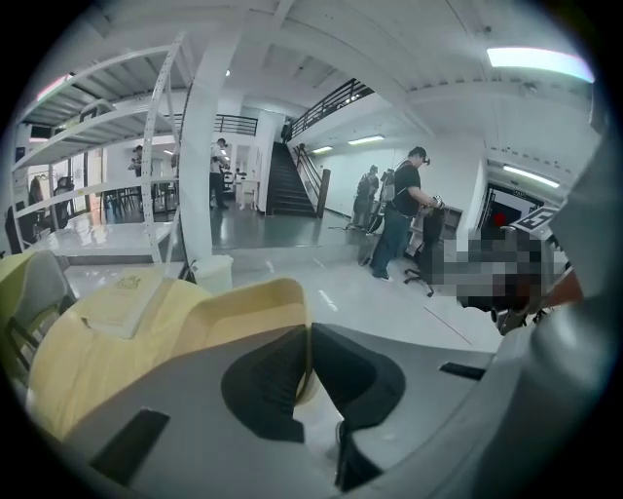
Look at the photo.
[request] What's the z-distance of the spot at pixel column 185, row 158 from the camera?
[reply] 0.84 m
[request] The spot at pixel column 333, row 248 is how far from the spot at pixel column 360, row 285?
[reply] 0.65 m
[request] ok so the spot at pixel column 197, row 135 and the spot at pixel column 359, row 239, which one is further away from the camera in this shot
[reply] the spot at pixel column 359, row 239
